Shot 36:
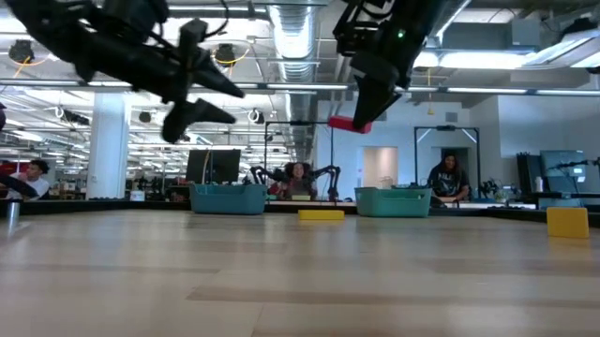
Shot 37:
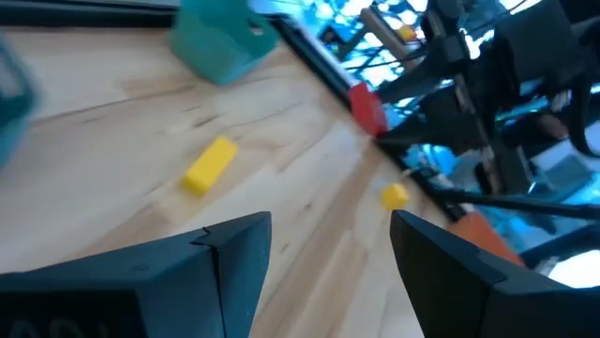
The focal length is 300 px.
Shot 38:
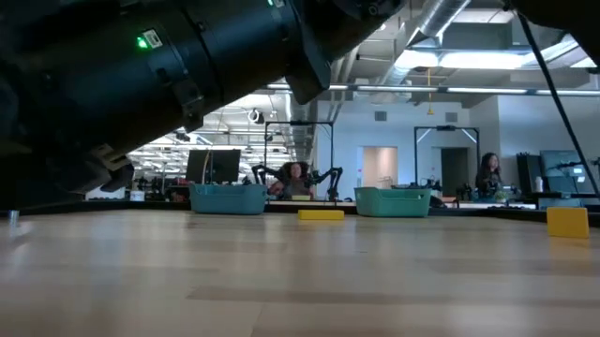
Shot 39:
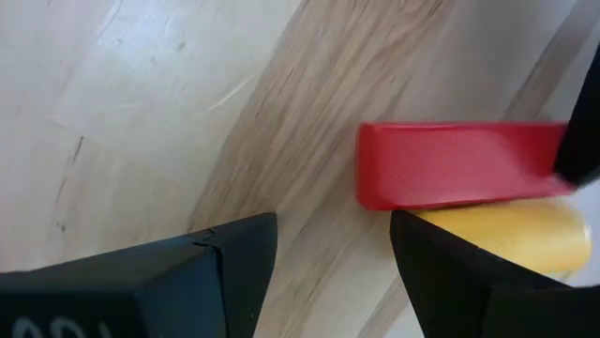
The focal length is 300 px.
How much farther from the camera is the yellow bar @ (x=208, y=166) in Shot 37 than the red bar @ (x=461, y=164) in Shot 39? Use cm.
18.7 cm.
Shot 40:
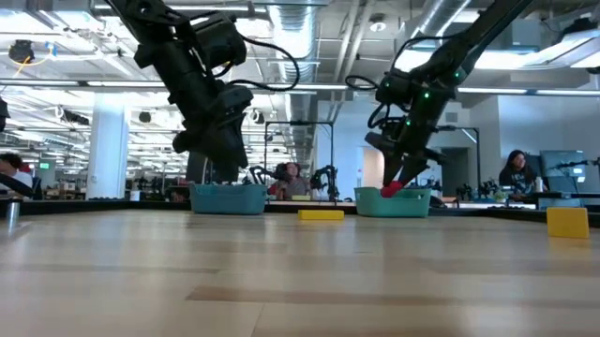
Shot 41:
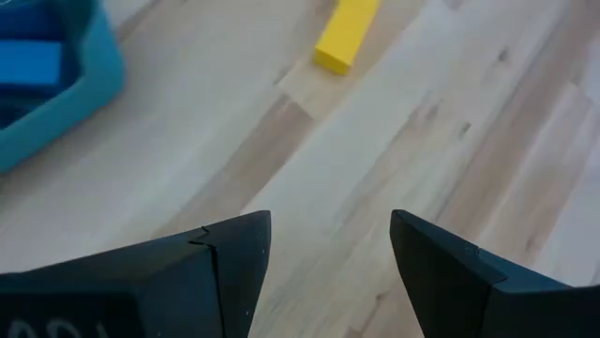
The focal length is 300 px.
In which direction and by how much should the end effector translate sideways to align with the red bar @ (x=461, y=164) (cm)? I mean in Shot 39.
Right 4.5 cm.
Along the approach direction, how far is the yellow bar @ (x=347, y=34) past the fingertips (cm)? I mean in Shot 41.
Approx. 11.9 cm.
